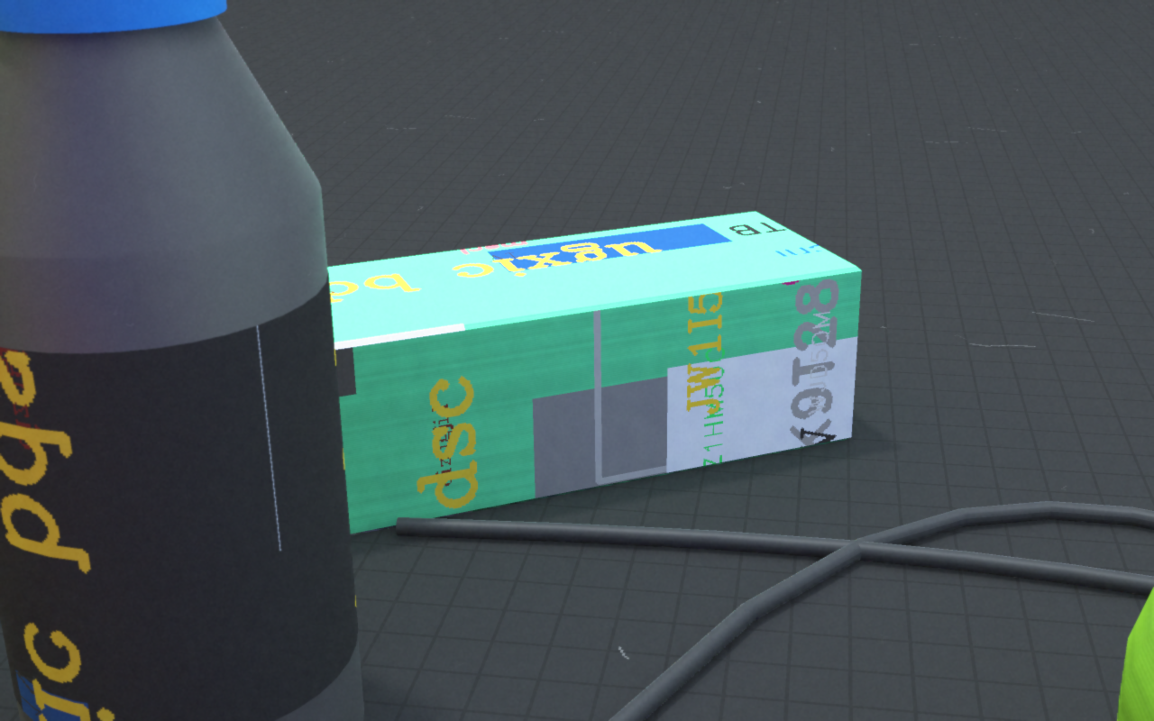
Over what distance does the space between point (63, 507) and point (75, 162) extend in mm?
44

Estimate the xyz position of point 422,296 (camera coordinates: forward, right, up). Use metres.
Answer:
(0.289, -0.031, 0.013)

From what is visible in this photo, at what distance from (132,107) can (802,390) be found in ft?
0.563

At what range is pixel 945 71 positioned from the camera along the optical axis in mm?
693

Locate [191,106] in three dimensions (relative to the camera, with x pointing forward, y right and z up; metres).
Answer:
(0.176, -0.046, 0.031)

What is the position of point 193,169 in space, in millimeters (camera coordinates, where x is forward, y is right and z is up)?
(174, -46, 23)

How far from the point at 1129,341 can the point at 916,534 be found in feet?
0.418

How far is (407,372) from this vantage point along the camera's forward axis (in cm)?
27.2

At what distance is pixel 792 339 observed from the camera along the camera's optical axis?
0.989 feet

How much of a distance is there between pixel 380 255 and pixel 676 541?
0.198 meters

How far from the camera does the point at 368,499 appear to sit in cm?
27.8

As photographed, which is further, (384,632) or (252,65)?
(252,65)

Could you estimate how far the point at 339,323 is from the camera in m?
0.275

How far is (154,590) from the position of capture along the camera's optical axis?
0.187 metres

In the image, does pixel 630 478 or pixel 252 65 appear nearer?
pixel 630 478

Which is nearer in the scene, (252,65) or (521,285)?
(521,285)

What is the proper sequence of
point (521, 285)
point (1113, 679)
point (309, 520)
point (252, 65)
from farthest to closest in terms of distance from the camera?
1. point (252, 65)
2. point (521, 285)
3. point (1113, 679)
4. point (309, 520)

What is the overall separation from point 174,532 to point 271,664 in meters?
0.026

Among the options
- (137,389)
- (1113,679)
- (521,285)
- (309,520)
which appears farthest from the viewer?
(521,285)

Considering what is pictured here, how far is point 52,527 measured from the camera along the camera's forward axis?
18.4 centimetres

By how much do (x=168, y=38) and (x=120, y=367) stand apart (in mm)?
40

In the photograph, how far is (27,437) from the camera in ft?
0.590

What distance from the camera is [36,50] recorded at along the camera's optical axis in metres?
0.172
